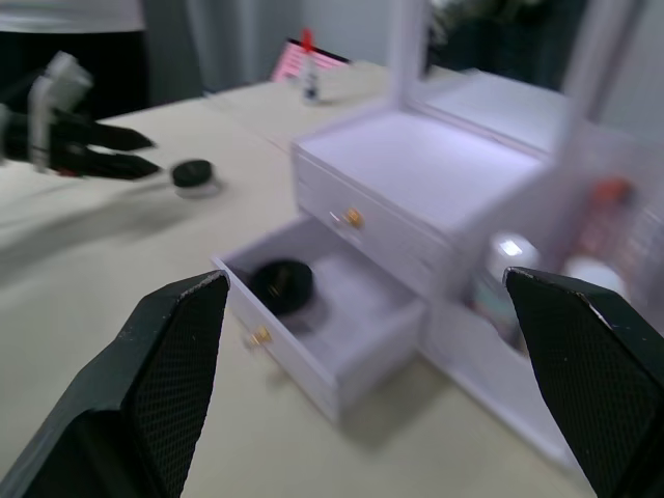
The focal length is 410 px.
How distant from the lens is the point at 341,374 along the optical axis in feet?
0.82

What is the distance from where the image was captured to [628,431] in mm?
63

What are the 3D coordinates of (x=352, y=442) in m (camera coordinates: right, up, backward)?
(0.013, -0.132, -0.269)

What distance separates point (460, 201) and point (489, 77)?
0.862 ft

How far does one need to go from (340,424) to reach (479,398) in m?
0.10

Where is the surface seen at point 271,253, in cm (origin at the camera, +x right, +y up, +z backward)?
(-5.2, -1.0, -35.1)

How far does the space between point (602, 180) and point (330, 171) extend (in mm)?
212

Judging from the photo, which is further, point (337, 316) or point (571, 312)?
point (337, 316)

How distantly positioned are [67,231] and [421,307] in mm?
392

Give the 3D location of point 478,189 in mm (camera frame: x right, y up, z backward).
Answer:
(99, 36, -280)

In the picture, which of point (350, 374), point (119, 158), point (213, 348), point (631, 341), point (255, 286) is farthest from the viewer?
point (119, 158)

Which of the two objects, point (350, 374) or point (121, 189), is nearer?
point (350, 374)

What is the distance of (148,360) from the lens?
0.06 meters

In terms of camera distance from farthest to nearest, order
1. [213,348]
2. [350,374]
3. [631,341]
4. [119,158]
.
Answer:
[119,158] > [350,374] > [213,348] > [631,341]

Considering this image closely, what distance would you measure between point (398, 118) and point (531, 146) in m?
0.12

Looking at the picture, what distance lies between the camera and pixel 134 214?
477mm

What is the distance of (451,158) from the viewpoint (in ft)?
1.05

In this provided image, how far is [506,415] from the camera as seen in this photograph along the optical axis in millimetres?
277

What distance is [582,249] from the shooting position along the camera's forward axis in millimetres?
296

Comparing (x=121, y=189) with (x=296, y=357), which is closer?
(x=296, y=357)

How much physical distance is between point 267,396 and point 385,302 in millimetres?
121

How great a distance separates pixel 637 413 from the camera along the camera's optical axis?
61 millimetres

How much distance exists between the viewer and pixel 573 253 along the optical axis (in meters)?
0.30
